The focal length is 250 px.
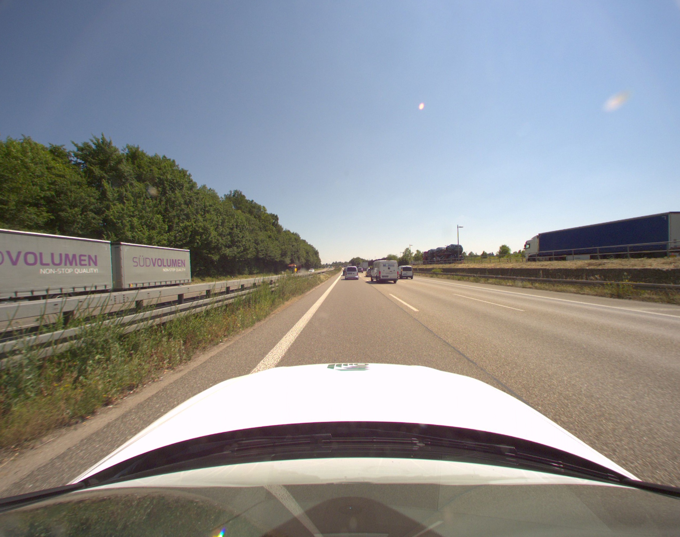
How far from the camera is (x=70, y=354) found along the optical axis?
3.37 meters

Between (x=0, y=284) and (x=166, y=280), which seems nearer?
(x=0, y=284)

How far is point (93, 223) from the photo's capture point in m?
26.8

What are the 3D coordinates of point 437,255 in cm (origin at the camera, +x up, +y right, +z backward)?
(265, 2205, -6018)

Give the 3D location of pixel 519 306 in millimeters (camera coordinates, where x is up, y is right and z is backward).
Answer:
(-1530, 6869, -10002)

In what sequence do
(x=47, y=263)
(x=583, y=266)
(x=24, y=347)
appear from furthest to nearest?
1. (x=583, y=266)
2. (x=47, y=263)
3. (x=24, y=347)

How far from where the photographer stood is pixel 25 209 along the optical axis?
21632mm

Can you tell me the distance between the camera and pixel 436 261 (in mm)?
58566

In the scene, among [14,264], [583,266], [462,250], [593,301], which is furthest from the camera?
[462,250]

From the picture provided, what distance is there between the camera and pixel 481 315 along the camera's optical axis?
819cm

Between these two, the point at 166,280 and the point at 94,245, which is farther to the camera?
the point at 166,280

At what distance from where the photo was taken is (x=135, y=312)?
472 centimetres

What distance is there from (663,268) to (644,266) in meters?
1.17

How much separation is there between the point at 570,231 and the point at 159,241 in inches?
1988

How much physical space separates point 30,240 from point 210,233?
29.9m

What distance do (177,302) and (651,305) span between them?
17.1 metres

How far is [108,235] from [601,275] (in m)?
44.9

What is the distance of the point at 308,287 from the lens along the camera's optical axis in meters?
18.5

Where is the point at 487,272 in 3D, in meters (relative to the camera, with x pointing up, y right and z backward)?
(-0.64, 16.79, -29.92)

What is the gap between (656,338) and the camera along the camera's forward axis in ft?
17.4

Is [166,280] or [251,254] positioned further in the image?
[251,254]

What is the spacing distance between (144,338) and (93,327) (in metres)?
0.68

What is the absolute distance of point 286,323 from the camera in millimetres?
7279
